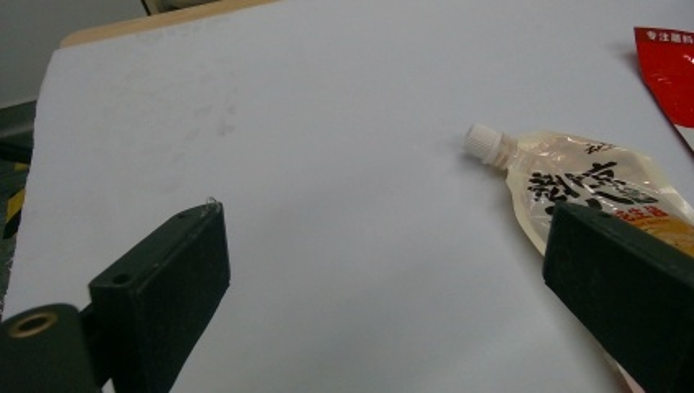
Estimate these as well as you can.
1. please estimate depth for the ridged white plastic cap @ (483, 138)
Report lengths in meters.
About 0.198 m from the camera.
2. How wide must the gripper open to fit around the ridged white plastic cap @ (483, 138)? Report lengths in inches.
About 0.7 in, judging by the image.
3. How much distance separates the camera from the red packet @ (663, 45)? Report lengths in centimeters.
I'd estimate 26.8 cm.
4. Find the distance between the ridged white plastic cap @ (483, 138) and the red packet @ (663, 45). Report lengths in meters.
Estimated: 0.196 m.
